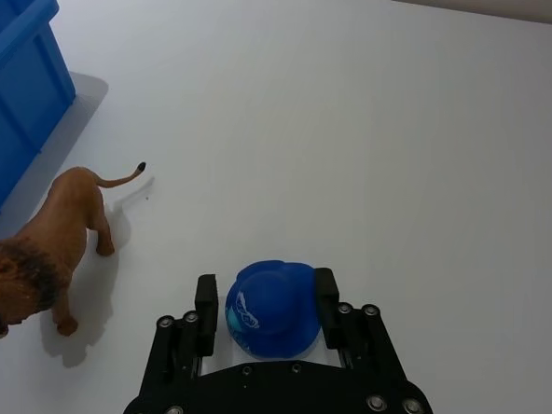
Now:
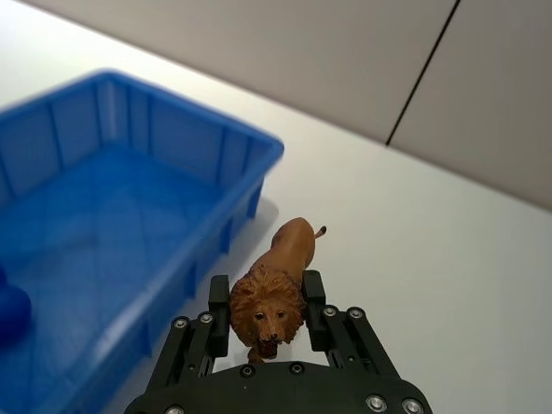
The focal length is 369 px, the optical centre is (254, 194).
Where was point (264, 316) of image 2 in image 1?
moved
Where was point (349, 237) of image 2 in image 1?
[198, 93]
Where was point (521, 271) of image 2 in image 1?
[398, 79]
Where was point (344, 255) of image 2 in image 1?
[191, 114]
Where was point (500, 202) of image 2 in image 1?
[379, 9]
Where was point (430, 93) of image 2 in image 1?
out of view
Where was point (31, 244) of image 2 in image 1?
out of view
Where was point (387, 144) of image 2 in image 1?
out of view
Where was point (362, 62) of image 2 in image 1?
out of view
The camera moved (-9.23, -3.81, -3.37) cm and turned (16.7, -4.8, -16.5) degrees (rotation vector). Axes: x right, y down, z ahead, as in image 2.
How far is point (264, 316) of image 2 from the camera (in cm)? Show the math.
Same point in image 1: it moved, so can't triangulate
Depth ≈ 14.9 cm
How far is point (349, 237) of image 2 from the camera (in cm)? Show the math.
Same point in image 1: (198, 93)
Lens distortion: small
Corrected for the turn = (198, 93) rotated by (-16.7, 4.8, 16.5) degrees = (245, 195)
Disparity in x = 245 - 349 = -104 px
Pixels from centre = 245 - 254 = -9 px
Depth = (focal length × move right - pixels from centre × move ahead) / disparity = (369 × (-9.23) - (-9) × (-3.37)) / (-104) = (-3405.87 - 30.33) / (-104) = -3436.2 / (-104) = 33.0 cm
